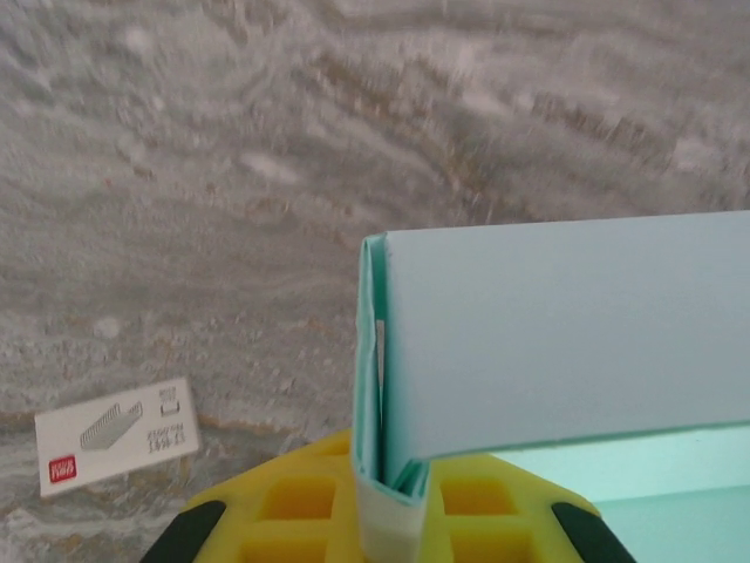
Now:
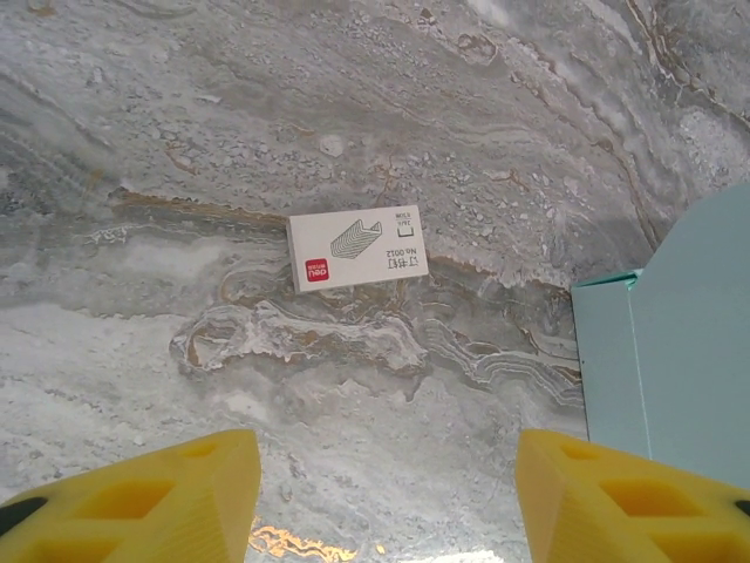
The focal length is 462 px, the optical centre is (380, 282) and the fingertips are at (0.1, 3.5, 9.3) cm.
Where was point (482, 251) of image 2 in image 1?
[280, 408]
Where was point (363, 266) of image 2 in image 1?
[119, 454]
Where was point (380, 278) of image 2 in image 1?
[145, 462]
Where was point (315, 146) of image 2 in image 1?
[89, 331]
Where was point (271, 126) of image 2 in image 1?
[40, 320]
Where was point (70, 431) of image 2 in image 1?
out of view
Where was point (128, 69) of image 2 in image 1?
out of view
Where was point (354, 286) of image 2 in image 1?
[128, 473]
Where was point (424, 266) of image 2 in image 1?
[193, 441]
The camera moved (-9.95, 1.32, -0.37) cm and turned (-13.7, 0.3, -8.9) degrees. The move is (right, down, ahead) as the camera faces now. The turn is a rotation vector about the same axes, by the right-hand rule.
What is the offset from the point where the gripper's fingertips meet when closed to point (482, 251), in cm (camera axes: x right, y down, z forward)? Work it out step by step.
Match in image 1: (280, 408)
Lens distortion: small
Corrected for the turn = (280, 408) rotated by (13.7, -0.3, 8.9) degrees = (271, 279)
Parallax in x = 271 - 482 = -211 px
Pixels from centre = 271 - 380 = -109 px
Depth = (focal length × move right - pixels from centre × move ahead) / parallax = (462 × (-9.95) - (-109) × (-0.37)) / (-211) = (-4596.9 - 40.33) / (-211) = -4637.23 / (-211) = 22.0 cm
Right of the camera = (x - centre x) × depth / focal length = (482 - 380) × 22.0 / 462 = 4.9 cm
Down from the camera = (y - centre y) × depth / focal length = (251 - 282) × 22.0 / 462 = -1.5 cm
From the fingertips = (right, down, depth) - fingertips = (4.9, -1.5, 22.0) - (0.1, 3.5, 9.3) = (4.8, -5.0, 12.7) cm
If I closed now, would that point be between the fingertips? no
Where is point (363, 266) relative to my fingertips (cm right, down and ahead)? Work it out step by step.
Match in image 1: (119, 454)
Lens distortion: small
Corrected for the turn = (119, 454) rotated by (13.7, -0.3, 8.9) degrees = (114, 297)
Parallax in x = 114 - 363 = -249 px
Pixels from centre = 114 - 380 = -266 px
Depth = (focal length × move right - pixels from centre × move ahead) / parallax = (462 × (-9.95) - (-266) × (-0.37)) / (-249) = (-4596.9 - 98.42) / (-249) = -4695.32 / (-249) = 18.9 cm
Right of the camera = (x - centre x) × depth / focal length = (363 - 380) × 18.9 / 462 = -0.7 cm
Down from the camera = (y - centre y) × depth / focal length = (266 - 282) × 18.9 / 462 = -0.7 cm
From the fingertips = (right, down, depth) - fingertips = (-0.7, -0.7, 18.9) - (0.1, 3.5, 9.3) = (-0.8, -4.2, 9.6) cm
If I closed now, would that point be between the fingertips? no
